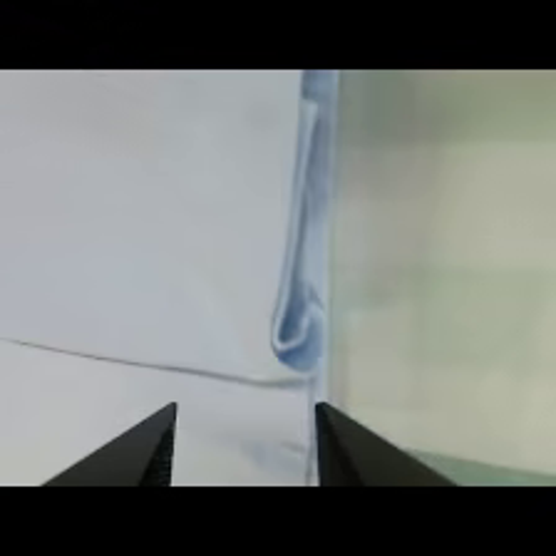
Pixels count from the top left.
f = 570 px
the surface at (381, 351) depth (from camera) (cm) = 22.3
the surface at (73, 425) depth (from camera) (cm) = 33.8
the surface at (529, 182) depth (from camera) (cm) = 17.3
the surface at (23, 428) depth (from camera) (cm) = 35.8
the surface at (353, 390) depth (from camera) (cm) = 23.6
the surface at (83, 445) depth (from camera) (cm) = 34.3
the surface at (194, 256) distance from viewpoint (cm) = 24.0
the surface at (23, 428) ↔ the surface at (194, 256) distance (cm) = 19.3
